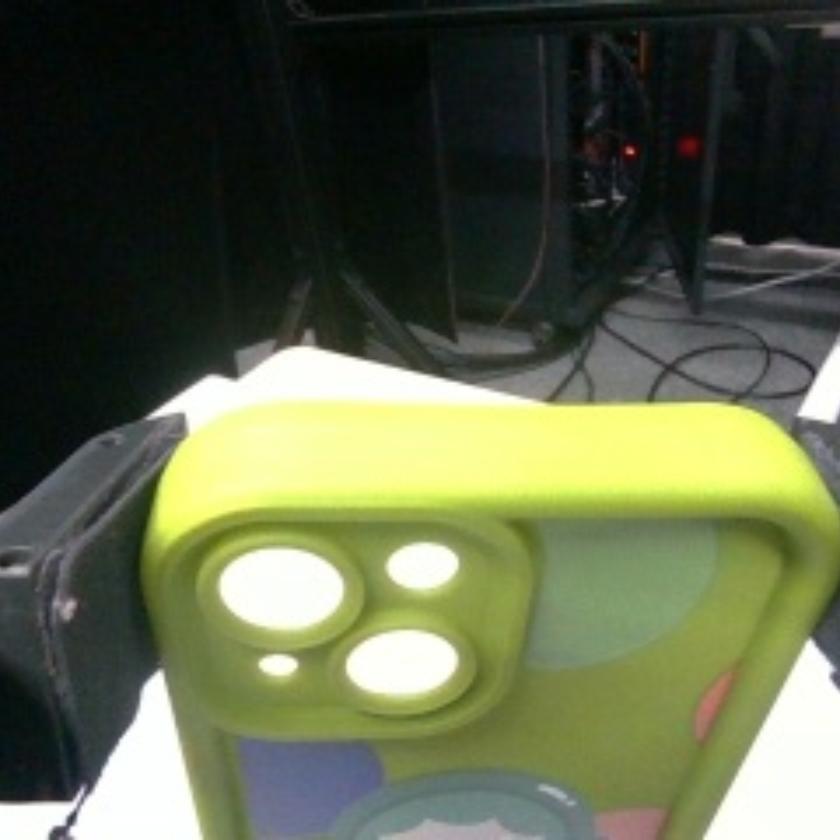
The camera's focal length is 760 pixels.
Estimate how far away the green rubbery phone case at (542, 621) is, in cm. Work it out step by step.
True size: about 7.0 cm
Edge pixels: (152, 621), (813, 621)
Size in the image = 813 - 152 = 661 px
Depth = focal length * true size / size in the image = 760 * 7.0 / 661 = 8.0 cm
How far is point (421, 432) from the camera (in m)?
0.078
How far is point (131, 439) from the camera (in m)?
0.086
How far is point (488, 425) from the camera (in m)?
0.079
